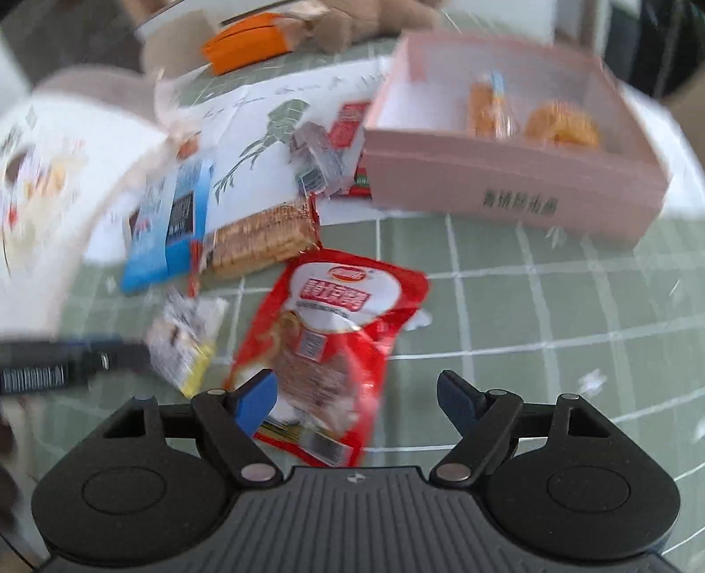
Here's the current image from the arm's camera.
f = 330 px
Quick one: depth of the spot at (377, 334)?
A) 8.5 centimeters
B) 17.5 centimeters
B)
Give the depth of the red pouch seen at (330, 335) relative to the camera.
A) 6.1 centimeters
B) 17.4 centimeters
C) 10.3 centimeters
B)
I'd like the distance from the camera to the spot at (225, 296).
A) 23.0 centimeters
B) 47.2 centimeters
A)
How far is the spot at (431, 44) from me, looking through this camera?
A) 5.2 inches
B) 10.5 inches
B)
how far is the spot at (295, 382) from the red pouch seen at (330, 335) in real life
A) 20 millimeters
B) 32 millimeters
B)
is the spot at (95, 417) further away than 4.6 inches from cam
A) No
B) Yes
B)
